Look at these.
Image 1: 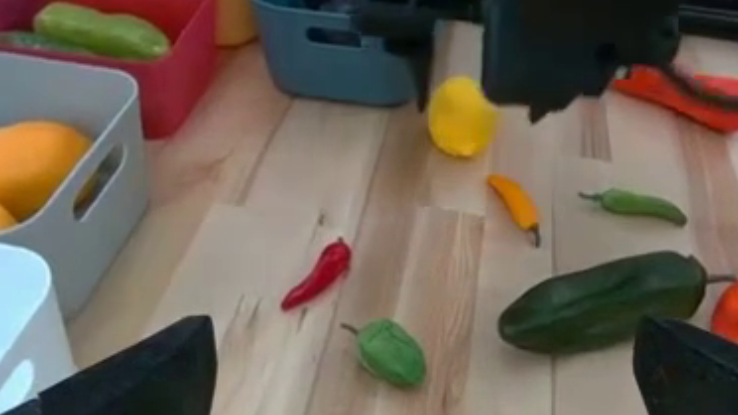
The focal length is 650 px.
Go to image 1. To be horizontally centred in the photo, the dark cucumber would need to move left.
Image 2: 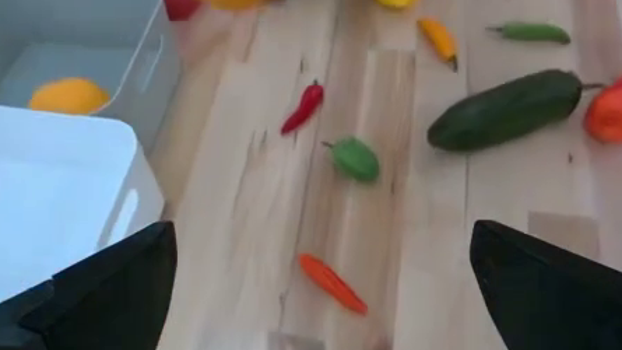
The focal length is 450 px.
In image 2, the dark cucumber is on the right.
